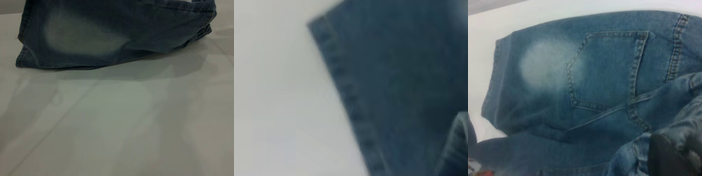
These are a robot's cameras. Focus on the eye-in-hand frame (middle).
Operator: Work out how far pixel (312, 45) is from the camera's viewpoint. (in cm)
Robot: 36.8 centimetres
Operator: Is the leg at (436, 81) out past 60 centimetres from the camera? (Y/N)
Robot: N
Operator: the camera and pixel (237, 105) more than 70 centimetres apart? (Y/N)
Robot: N
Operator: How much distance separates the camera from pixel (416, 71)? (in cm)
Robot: 33.1 centimetres
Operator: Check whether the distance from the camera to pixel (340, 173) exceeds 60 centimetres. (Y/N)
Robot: N
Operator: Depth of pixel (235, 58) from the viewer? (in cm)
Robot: 38.8 centimetres
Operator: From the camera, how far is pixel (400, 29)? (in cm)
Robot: 34.0 centimetres
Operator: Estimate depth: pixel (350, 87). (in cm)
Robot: 35.0 centimetres
